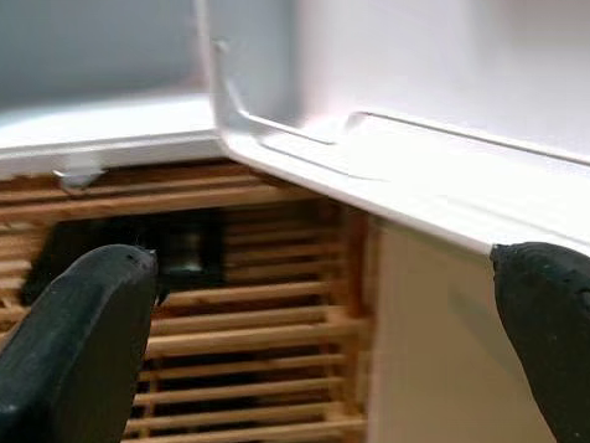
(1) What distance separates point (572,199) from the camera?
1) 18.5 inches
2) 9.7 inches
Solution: 2
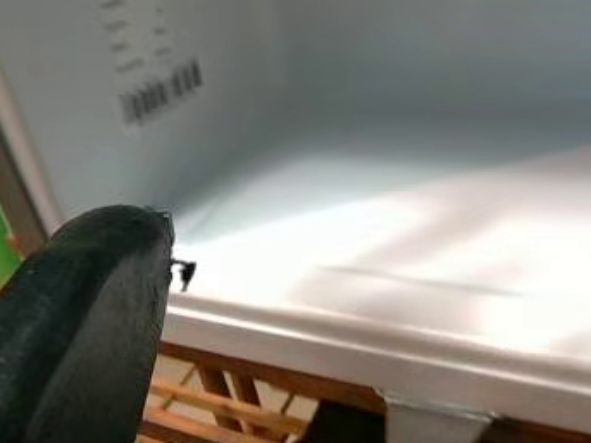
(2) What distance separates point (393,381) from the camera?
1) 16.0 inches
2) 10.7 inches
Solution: 2
